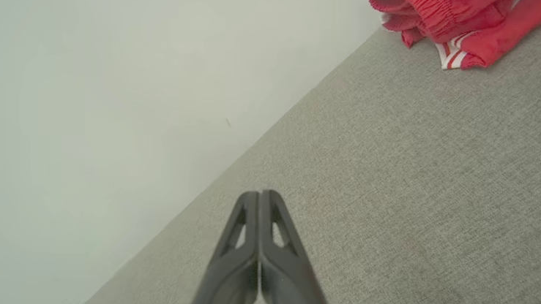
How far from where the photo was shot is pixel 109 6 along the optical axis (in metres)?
0.587

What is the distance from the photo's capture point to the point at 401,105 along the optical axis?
315 millimetres

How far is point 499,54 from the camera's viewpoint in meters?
0.253

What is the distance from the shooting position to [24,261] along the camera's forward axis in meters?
0.769

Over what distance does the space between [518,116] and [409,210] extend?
0.086 meters

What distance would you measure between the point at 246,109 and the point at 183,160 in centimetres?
15.9

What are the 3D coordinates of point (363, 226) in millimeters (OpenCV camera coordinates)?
(64, 52, 247)

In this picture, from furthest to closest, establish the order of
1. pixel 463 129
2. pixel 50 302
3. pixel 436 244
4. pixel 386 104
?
pixel 50 302 → pixel 386 104 → pixel 463 129 → pixel 436 244

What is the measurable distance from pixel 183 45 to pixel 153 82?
0.272ft

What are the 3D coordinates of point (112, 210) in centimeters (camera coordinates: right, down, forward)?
(-32.8, 12.1, 73.2)

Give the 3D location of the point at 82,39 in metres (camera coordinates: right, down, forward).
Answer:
(-0.307, -0.182, 0.603)

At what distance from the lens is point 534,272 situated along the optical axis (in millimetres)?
158

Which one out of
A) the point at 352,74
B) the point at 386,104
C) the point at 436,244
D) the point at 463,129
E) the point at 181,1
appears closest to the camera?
the point at 436,244

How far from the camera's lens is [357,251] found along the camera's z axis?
23.5cm

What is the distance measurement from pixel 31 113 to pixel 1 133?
0.241 feet

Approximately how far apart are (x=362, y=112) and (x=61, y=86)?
1.745ft

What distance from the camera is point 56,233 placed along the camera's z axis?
0.745m

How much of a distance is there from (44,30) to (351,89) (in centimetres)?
50.1

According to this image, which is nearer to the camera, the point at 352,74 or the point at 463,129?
the point at 463,129

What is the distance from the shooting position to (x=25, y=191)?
703mm

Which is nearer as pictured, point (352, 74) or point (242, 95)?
point (352, 74)

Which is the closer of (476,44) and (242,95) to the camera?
(476,44)

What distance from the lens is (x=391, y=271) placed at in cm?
20.7
